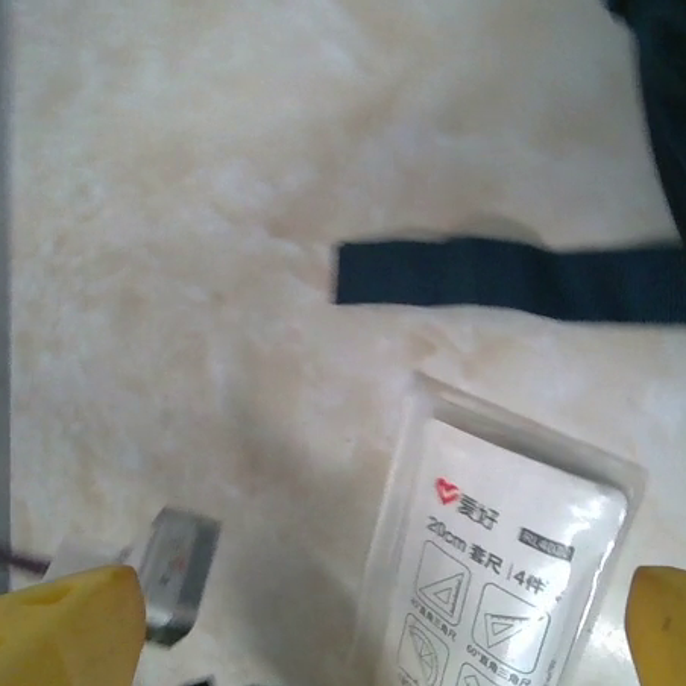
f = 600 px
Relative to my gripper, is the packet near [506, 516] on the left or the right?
Right.
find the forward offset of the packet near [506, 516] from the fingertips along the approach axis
About 3.8 inches.
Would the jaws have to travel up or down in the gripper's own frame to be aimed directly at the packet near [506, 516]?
Down.
